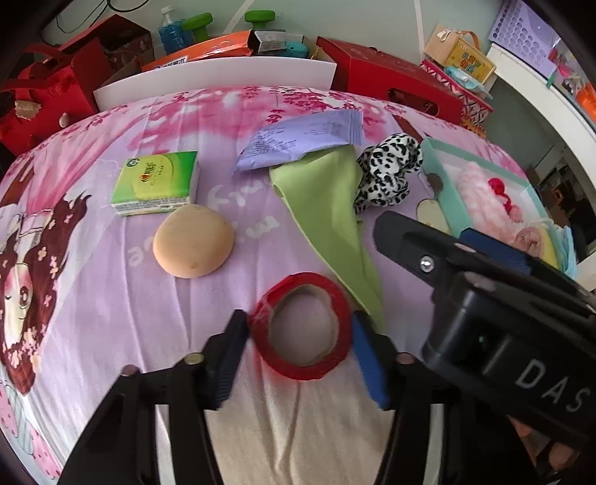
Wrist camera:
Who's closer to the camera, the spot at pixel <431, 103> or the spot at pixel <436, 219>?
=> spot at pixel <436, 219>
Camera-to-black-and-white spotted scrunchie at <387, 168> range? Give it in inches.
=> 5.2
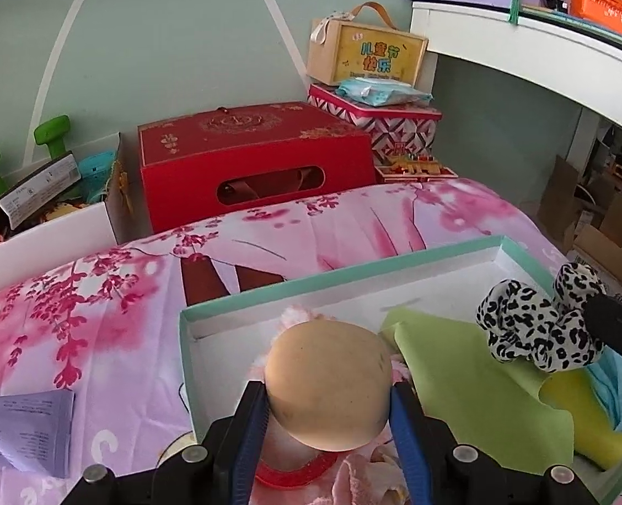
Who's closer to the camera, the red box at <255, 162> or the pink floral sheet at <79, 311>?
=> pink floral sheet
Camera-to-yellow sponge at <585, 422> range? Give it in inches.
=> 5.2
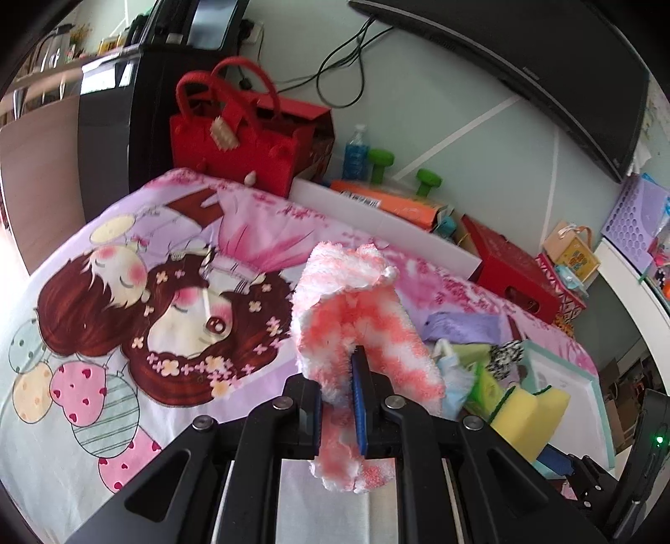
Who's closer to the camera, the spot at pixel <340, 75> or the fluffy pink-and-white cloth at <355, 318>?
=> fluffy pink-and-white cloth at <355, 318>
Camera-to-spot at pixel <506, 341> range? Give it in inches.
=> 14.0
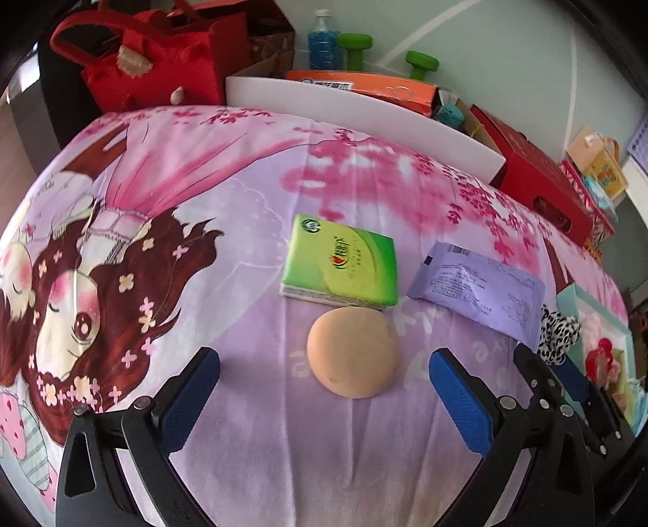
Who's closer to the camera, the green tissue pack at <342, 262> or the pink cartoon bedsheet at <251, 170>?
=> green tissue pack
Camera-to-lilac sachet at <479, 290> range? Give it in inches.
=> 5.3
